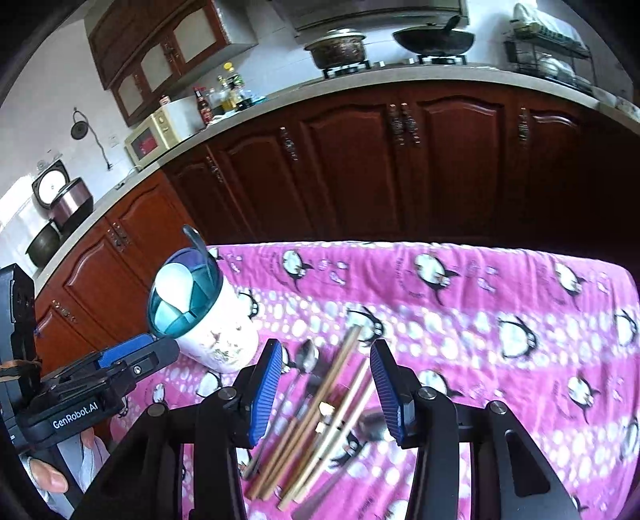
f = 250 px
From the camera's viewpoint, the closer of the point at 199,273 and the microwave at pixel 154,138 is the point at 199,273.
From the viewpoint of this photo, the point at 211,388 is 0.299 m away.
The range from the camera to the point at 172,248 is 1.171 m.
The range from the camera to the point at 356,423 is 0.223 m.
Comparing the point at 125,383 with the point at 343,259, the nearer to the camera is the point at 125,383.
